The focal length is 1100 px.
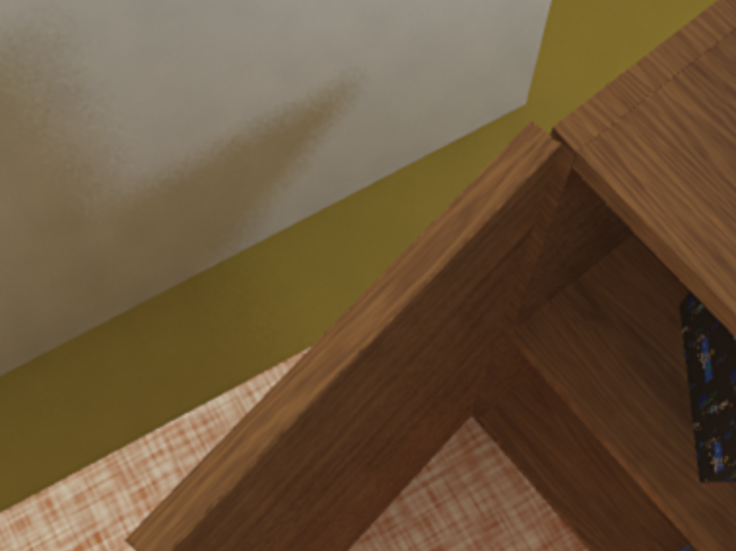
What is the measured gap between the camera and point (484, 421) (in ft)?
2.680

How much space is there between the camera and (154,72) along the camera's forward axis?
108.8cm

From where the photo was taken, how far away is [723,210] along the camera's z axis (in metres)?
0.389

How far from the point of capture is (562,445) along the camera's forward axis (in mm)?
810

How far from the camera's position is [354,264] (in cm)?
156.8

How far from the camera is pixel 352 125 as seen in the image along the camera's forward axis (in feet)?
4.634

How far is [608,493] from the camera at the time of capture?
0.797 metres

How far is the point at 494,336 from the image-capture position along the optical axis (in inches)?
24.36

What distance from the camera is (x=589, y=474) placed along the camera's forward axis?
80.2 centimetres
